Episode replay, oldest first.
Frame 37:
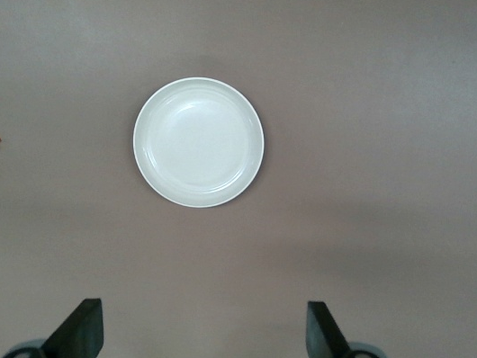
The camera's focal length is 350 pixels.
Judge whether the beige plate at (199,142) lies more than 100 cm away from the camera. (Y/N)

N

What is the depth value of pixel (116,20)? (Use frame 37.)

51.5 cm

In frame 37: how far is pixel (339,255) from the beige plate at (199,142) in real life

30.5 cm

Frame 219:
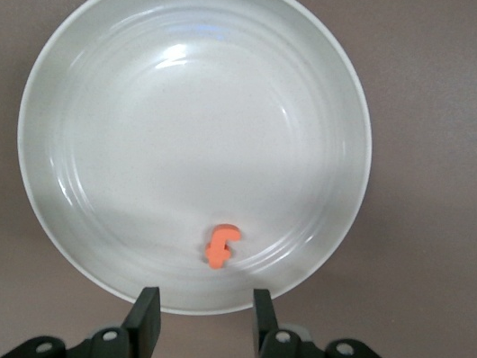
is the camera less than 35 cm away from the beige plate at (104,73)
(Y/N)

Y

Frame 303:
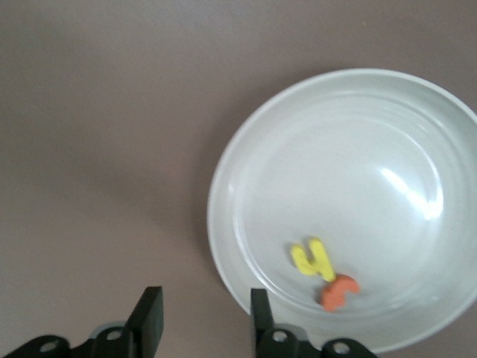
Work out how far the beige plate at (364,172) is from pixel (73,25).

23.2 cm

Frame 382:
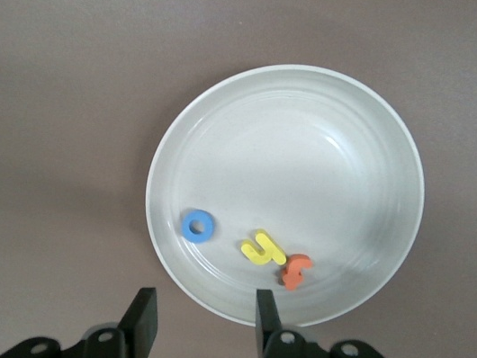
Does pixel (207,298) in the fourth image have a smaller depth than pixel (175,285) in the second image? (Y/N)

N

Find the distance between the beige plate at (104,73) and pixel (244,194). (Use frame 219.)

11.0 cm

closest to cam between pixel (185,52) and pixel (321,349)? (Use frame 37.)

pixel (321,349)

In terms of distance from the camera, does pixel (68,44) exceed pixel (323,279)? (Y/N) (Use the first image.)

N

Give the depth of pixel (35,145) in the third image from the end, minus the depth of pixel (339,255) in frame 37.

-40.4 cm

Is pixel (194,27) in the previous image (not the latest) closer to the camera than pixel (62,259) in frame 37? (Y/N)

Y

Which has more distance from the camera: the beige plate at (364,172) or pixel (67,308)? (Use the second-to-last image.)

pixel (67,308)

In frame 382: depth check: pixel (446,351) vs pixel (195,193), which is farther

pixel (446,351)

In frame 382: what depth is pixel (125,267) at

28.8 cm

